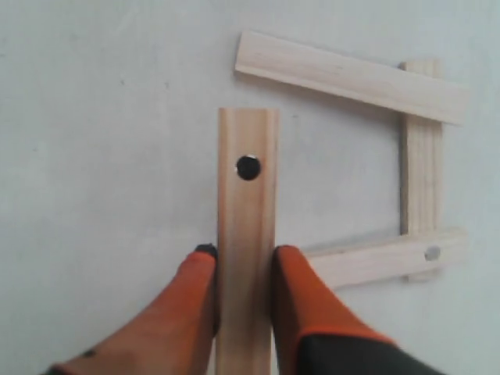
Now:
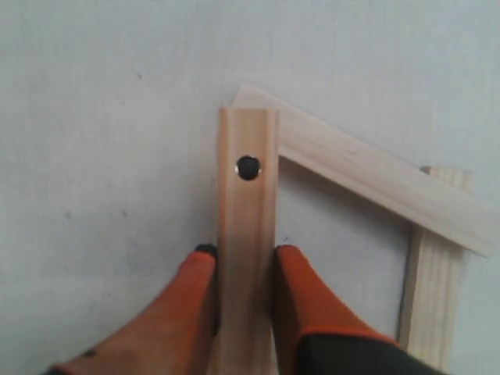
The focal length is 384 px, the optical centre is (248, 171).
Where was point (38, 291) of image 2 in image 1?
[99, 147]
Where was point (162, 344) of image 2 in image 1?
on the gripper
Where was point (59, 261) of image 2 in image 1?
[117, 124]
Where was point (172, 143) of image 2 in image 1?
[214, 31]
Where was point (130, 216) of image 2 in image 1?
[176, 92]
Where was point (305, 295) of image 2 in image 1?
on the gripper
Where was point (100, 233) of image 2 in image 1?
[151, 104]
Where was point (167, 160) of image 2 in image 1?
[209, 46]
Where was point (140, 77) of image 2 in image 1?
out of view
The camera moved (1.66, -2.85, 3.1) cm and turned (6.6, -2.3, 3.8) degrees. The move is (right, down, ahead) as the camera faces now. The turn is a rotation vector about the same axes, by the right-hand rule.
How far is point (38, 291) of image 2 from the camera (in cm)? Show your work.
Match in image 1: (99, 147)
Lens distortion: small
Without the rotation = (99, 147) rotated by (-6.6, 2.3, -3.8) degrees = (117, 201)
Disparity in y = 201 - 291 = -90 px
Pixels from centre = 201 - 171 = 30 px
Depth = (focal length × move down - pixels from centre × move ahead) / disparity = (384 × (-2.85) - 30 × 3.1) / (-90) = (-1094.4 - 93) / (-90) = -1187.4 / (-90) = 13.2 cm
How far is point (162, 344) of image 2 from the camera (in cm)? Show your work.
Match in image 1: it moves with the camera, so can't triangulate
Depth ≈ 6.5 cm
